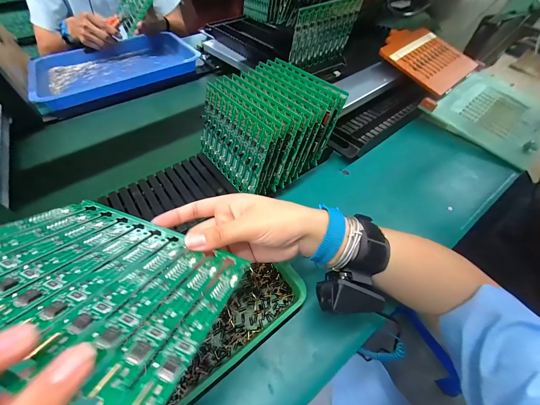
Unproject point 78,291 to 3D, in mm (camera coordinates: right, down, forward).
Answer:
(-106, 49, 126)

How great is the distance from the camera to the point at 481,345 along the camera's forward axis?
0.20 metres

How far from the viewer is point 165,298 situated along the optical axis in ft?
0.45

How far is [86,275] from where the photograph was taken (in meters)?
0.14

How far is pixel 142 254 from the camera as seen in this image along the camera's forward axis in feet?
0.54

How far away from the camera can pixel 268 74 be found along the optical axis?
376mm

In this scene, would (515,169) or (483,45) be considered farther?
(483,45)

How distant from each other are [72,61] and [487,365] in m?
1.16

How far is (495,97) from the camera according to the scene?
502mm

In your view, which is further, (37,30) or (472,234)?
(37,30)

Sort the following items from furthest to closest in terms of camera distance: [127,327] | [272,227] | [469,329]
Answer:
1. [469,329]
2. [272,227]
3. [127,327]

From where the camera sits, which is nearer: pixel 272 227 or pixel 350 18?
pixel 272 227

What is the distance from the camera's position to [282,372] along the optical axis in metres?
0.25

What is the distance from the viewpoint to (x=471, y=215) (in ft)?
1.18

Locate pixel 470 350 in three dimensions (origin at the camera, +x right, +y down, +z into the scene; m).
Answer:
(0.178, 0.132, 0.203)

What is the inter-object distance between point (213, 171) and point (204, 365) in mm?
269

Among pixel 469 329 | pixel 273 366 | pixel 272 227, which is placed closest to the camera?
pixel 272 227

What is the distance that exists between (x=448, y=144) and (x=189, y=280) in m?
0.52

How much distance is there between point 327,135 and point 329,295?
24.7 centimetres

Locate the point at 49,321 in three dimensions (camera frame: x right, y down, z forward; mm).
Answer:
(-105, 57, 109)

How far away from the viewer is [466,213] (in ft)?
1.22

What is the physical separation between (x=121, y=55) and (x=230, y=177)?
776 mm

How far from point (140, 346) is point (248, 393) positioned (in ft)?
0.61
